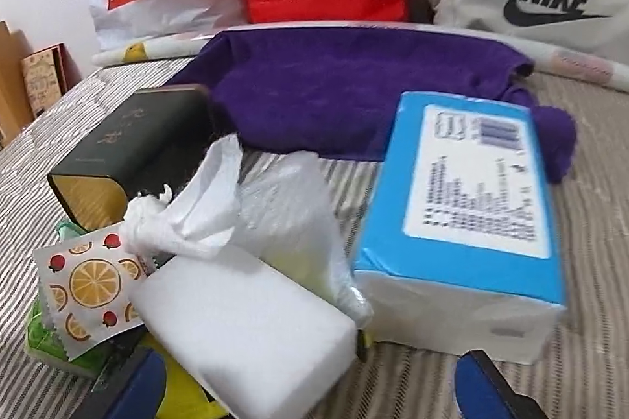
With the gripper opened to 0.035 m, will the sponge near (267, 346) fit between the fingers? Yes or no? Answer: No
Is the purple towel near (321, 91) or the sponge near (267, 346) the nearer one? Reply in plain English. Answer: The sponge is nearer.
